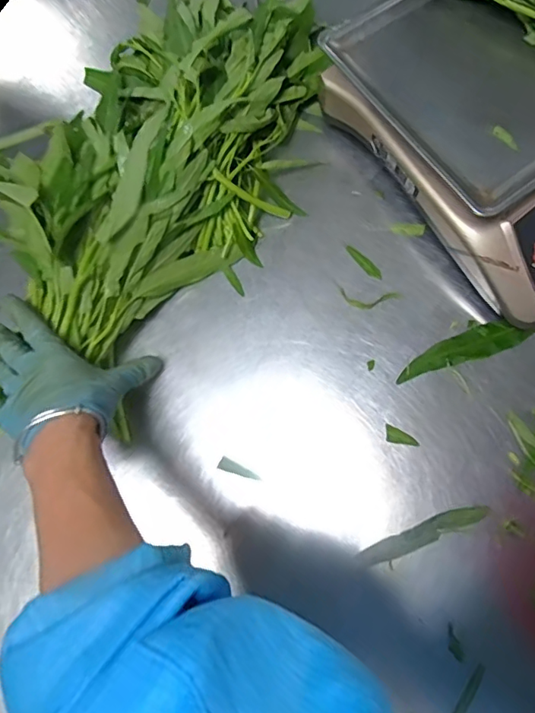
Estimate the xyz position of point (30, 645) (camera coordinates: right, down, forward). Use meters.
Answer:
(-0.106, 0.127, 0.288)

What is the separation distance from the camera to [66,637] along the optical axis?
0.282 meters

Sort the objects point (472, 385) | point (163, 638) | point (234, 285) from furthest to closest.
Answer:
point (234, 285), point (472, 385), point (163, 638)

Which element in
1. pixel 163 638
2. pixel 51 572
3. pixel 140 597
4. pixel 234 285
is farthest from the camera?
pixel 234 285

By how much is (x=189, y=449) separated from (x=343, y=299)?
8.12 inches

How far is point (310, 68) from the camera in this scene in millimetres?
533

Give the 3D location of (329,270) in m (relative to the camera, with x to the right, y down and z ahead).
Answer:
(0.066, -0.091, 0.530)

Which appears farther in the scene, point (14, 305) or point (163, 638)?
point (14, 305)

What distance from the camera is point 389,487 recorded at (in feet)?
1.614

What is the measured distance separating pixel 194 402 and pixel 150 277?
12.9 cm

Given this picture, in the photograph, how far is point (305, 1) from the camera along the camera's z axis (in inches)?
22.45

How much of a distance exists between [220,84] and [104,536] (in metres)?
0.430

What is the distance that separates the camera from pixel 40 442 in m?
0.412

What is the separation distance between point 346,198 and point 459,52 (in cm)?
18.9

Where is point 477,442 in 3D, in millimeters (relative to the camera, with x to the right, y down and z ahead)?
(197, 77, 483)

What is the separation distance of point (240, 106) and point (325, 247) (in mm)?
175

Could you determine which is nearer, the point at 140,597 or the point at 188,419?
the point at 140,597

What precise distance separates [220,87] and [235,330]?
0.856ft

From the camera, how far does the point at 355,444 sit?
505 millimetres

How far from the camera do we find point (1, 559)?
0.537 metres

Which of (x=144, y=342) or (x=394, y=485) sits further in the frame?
(x=144, y=342)

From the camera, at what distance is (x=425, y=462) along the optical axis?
1.604 feet

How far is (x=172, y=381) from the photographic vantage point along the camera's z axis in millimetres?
536
